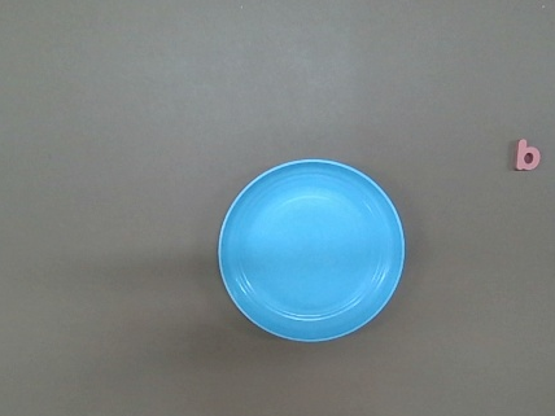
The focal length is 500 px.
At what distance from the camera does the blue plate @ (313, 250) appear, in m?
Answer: Depth: 0.548 m.
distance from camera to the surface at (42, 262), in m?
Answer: About 0.546 m from the camera.
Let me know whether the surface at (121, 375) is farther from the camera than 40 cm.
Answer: yes
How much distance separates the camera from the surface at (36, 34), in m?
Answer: I'd estimate 0.520 m.
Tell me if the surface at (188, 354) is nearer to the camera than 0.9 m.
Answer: yes
